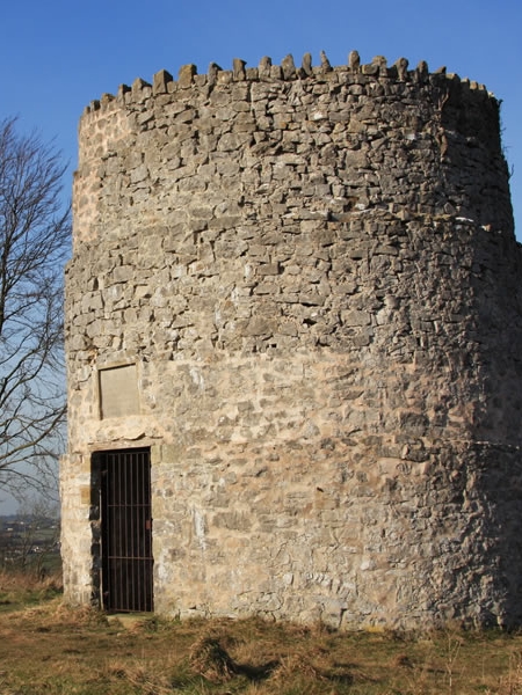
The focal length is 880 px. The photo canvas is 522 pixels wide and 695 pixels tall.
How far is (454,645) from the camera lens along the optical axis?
853 cm

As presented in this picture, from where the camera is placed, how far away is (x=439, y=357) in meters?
9.59

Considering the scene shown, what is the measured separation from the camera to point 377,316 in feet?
31.3

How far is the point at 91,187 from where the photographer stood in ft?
36.3

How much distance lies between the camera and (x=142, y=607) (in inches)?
406

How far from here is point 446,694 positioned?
670 centimetres

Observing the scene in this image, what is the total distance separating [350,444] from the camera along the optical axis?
364 inches

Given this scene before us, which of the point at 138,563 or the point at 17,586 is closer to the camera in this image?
the point at 138,563

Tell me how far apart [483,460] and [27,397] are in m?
12.7

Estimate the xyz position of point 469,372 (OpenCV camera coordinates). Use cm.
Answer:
(230, 28, 971)

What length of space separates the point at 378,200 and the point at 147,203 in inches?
107

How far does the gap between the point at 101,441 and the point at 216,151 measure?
12.0 feet

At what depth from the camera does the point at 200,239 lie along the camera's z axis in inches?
393

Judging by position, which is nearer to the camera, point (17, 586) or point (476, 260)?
point (476, 260)

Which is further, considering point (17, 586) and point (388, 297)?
point (17, 586)

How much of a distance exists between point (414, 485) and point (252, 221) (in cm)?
338

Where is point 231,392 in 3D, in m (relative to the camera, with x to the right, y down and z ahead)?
(-0.32, 0.49, 9.61)

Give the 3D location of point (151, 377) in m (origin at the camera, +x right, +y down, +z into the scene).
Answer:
(-1.25, 0.34, 10.05)

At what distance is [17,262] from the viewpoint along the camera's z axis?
19.2 metres

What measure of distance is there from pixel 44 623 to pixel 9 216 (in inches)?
444

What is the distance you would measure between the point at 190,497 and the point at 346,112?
15.3 ft
